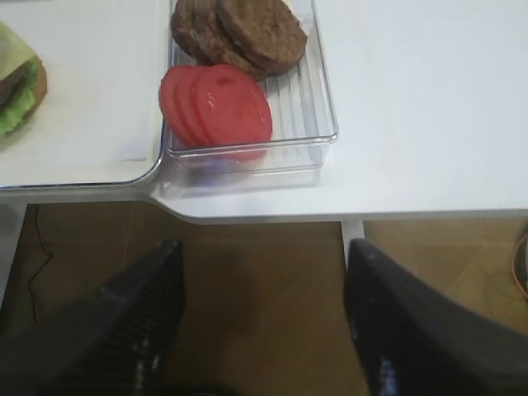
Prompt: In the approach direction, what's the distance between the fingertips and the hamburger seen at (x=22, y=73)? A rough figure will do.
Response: 27 centimeters

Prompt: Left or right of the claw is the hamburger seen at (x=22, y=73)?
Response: left

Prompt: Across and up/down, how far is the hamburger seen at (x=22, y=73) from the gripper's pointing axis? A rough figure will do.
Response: left: 21 centimeters and up: 3 centimeters

